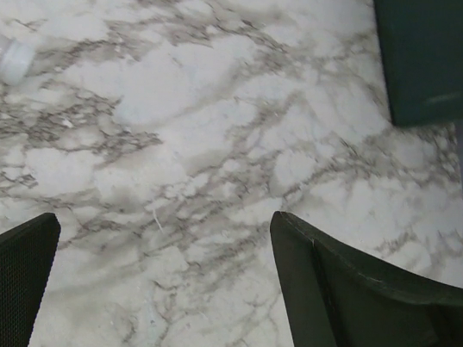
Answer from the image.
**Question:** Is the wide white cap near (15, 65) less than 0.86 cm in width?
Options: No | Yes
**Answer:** No

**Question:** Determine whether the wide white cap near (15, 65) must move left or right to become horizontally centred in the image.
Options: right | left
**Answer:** right

